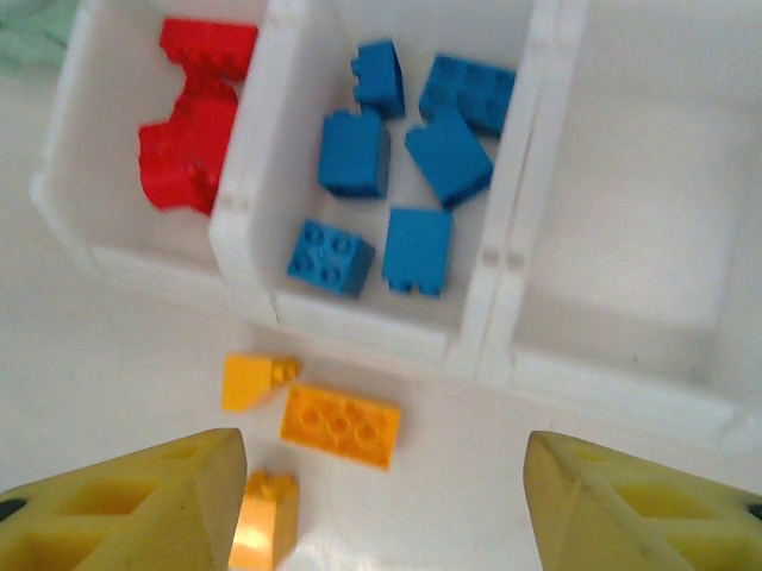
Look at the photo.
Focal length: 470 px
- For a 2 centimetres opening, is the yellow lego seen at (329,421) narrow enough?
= nope
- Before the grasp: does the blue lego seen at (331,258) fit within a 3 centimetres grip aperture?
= nope
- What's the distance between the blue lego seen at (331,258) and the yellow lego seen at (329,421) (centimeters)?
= 8.9
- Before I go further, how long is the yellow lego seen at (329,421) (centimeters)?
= 6.3
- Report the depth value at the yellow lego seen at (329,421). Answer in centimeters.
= 25.4
